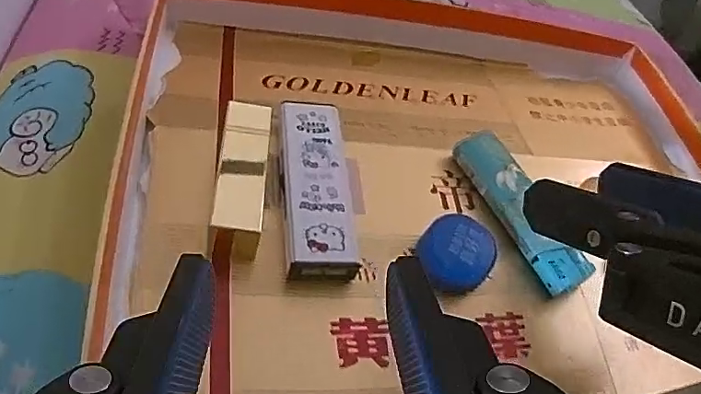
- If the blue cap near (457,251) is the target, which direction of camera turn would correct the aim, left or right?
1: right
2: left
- 1
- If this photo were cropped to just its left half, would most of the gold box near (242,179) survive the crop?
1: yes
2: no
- 1
